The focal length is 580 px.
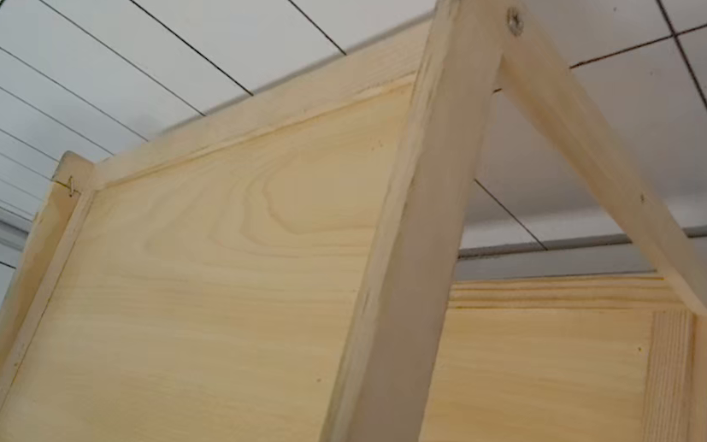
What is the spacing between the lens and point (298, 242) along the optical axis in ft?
0.611

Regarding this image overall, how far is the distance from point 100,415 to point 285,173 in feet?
0.383

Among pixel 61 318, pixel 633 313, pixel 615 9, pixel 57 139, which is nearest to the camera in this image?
pixel 615 9

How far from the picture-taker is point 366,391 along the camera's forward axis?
0.379 feet

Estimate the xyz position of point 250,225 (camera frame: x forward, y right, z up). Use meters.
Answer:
(0.216, -0.036, -0.002)

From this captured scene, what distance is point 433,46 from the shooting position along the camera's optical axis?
14.4 centimetres

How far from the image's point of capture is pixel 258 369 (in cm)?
17.3

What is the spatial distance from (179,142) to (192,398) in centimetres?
13.9

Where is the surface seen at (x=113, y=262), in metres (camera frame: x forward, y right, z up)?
(0.303, -0.116, -0.020)

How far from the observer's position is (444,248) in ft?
0.433

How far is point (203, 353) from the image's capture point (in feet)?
0.662

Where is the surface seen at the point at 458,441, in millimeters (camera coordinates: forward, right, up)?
(333, 64, -124)

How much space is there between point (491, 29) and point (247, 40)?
172 millimetres

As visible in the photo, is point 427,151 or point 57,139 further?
point 57,139

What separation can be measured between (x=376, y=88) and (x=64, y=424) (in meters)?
0.189

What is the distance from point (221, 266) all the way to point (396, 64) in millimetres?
95

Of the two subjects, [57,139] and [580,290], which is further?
[57,139]

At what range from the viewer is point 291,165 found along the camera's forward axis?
210 mm

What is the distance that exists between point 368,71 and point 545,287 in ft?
0.642

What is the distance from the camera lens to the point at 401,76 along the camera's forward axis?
0.574 ft

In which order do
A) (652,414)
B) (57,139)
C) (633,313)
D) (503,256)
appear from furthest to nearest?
(57,139) → (503,256) → (633,313) → (652,414)

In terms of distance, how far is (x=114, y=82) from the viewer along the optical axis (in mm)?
375

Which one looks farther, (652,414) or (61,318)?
(61,318)
